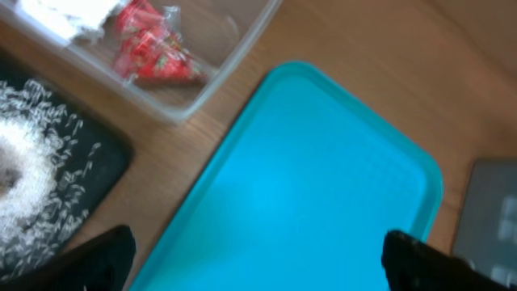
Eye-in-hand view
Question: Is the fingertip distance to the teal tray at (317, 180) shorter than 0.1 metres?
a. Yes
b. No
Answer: b.

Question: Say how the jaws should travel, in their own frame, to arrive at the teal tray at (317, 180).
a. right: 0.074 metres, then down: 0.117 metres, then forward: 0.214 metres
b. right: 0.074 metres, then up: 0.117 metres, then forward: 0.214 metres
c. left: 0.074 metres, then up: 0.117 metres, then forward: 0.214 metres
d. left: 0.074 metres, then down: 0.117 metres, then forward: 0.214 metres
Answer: a.

